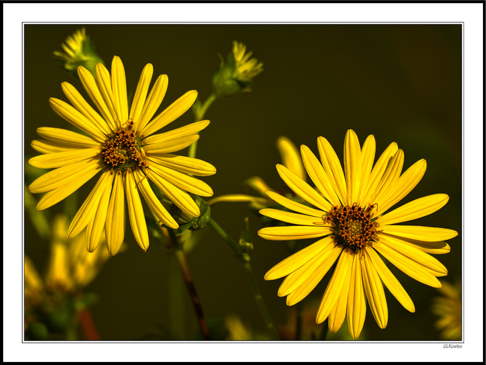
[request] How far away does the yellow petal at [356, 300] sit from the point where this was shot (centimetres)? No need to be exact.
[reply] Approx. 24 centimetres
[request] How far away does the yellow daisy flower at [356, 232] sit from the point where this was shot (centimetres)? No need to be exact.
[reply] Approx. 24 centimetres
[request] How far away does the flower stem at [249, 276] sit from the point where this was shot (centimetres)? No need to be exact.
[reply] Approx. 25 centimetres
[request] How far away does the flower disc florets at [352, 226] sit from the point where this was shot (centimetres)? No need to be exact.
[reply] Approx. 24 centimetres
